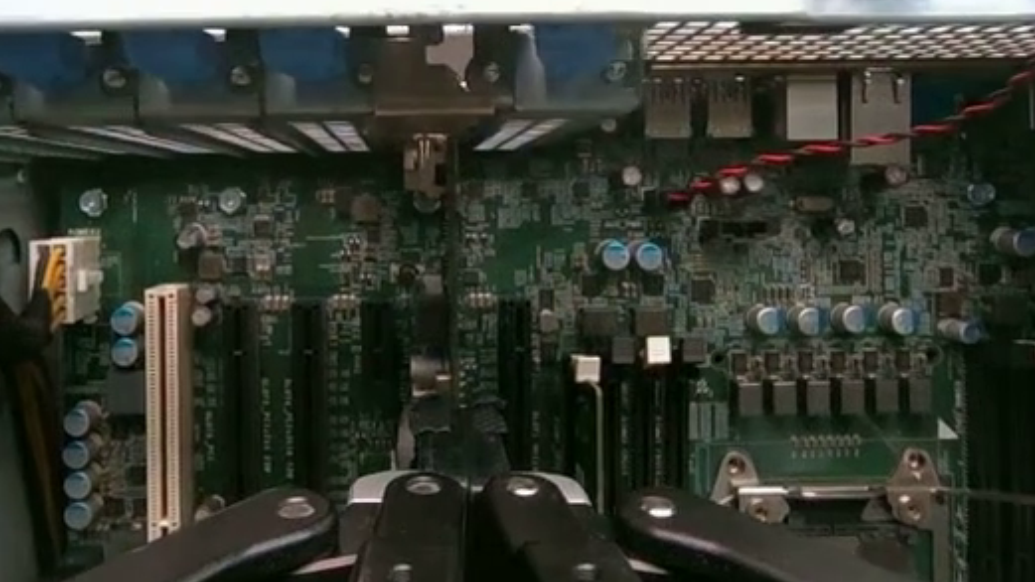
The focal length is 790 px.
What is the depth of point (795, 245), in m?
0.238
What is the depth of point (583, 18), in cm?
8.8
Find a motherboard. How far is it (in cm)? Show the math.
Position in the image: (757, 338)
Edge pixels: (62, 374), (985, 350)
Size in the image = √((985 − 62)² + (374 − 350)²) = 923 px
Real size ≈ 27.9 cm
Distance from the camera = focal length × real size / size in the image = 790 × 27.9 / 923 = 23.9 cm
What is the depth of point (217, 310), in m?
0.230
